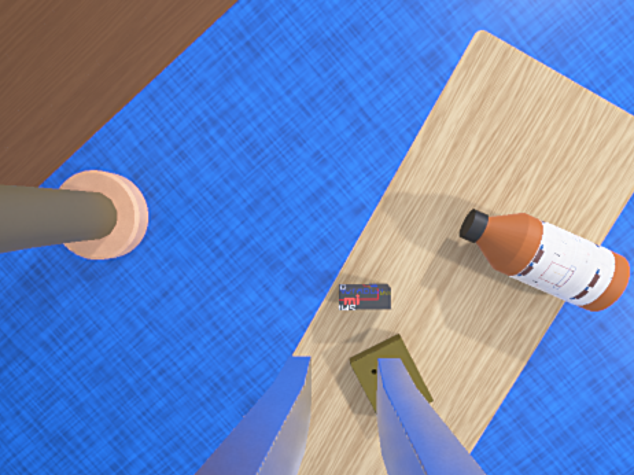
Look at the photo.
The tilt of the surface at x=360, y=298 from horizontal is 0°.
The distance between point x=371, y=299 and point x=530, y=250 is 149 mm.
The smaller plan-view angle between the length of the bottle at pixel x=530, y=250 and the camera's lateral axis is 23°.
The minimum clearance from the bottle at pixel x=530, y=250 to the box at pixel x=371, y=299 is 82 mm.
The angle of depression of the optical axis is 85°.
